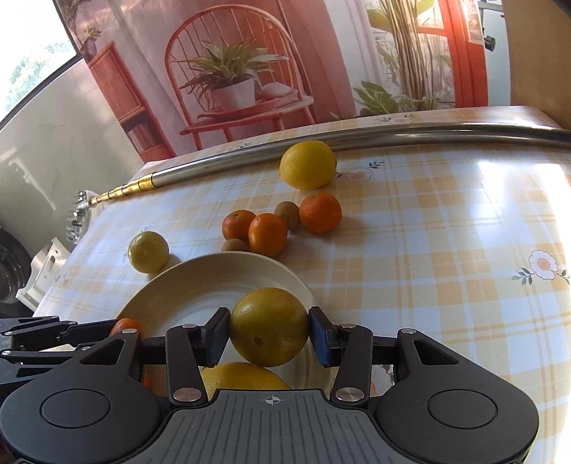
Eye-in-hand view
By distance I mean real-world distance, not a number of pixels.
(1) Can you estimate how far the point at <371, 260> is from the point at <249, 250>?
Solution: Roughly 10.7 centimetres in a straight line.
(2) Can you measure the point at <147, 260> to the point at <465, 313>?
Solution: It's about 29.3 centimetres.
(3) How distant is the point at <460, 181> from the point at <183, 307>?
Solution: Somewhere around 29.9 centimetres.
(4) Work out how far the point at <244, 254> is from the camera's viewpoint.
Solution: It's 21.9 centimetres away.
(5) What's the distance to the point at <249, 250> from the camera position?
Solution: I'd say 24.7 centimetres.
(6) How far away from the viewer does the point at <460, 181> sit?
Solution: Depth: 24.3 centimetres.
